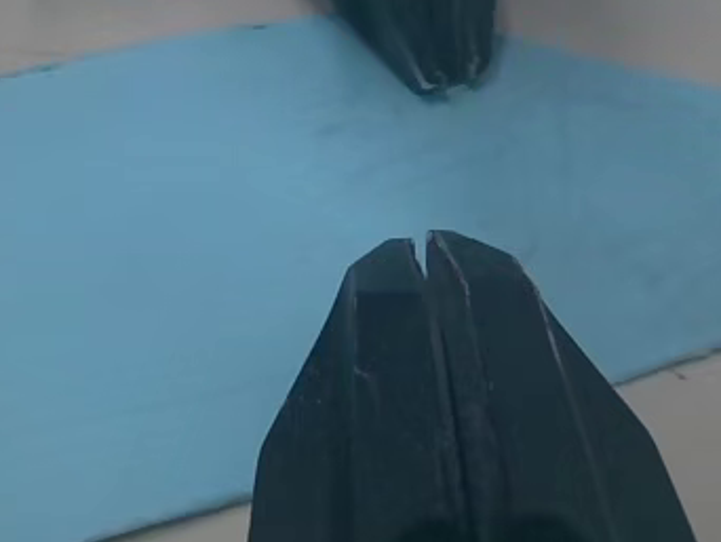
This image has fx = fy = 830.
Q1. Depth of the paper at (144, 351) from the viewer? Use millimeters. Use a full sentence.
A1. The paper at (144, 351) has a depth from the camera of 100 millimeters.

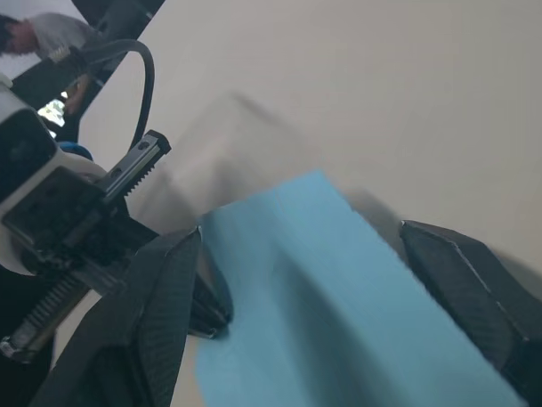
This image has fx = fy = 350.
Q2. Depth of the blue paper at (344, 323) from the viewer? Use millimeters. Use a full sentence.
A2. The blue paper at (344, 323) has a depth from the camera of 91 millimeters.

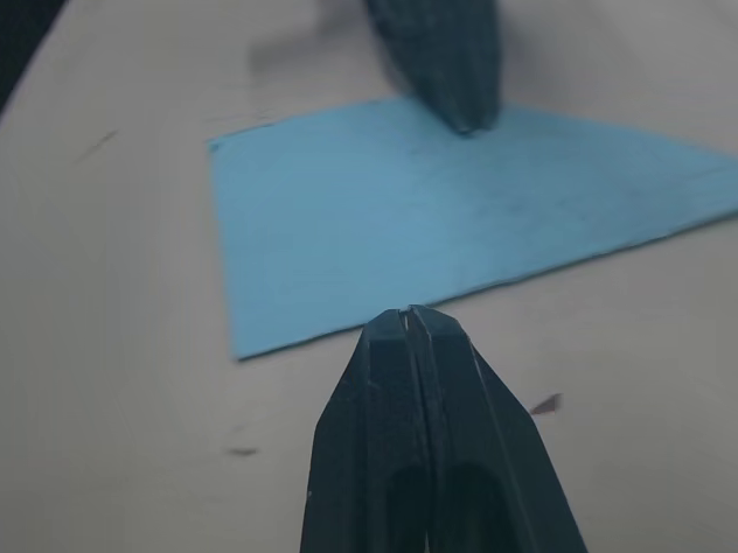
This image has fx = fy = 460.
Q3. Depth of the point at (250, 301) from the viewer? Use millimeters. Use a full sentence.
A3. The point at (250, 301) has a depth from the camera of 114 millimeters.

